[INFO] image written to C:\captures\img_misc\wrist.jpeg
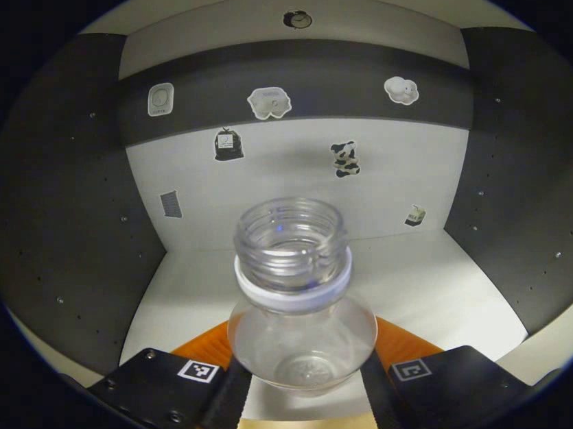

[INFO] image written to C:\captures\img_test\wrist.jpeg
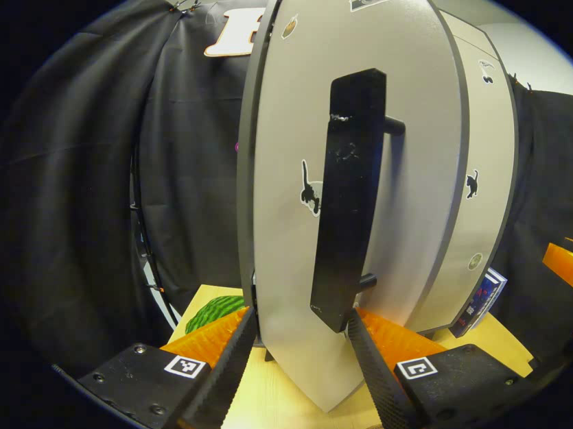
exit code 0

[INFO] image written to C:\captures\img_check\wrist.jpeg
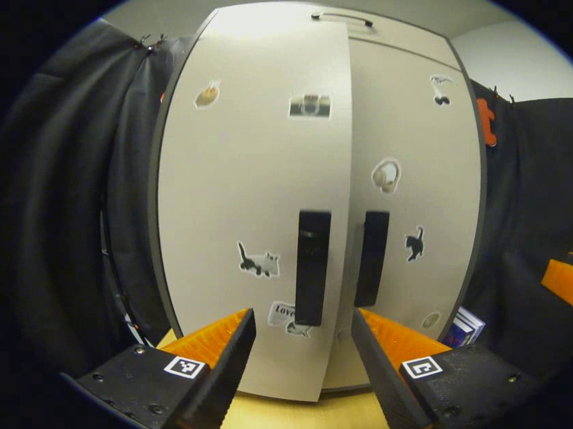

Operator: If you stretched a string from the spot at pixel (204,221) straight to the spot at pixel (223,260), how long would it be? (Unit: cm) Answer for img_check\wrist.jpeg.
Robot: 4.8 cm
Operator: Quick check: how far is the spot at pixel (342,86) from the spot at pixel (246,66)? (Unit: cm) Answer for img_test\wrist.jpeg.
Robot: 62.9 cm
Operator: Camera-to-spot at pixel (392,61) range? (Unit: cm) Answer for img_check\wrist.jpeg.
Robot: 19.9 cm
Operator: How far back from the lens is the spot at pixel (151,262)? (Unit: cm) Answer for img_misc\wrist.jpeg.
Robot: 27.8 cm
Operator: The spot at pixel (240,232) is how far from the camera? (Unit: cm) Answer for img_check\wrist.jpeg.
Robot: 20.1 cm
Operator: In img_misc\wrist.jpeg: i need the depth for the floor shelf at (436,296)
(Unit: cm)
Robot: 20.5 cm
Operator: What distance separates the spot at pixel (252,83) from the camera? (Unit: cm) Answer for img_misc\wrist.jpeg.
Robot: 19.8 cm
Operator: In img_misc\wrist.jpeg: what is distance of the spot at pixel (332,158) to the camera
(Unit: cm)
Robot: 24.9 cm
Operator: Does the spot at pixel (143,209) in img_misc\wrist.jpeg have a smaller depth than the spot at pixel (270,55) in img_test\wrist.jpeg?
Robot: no
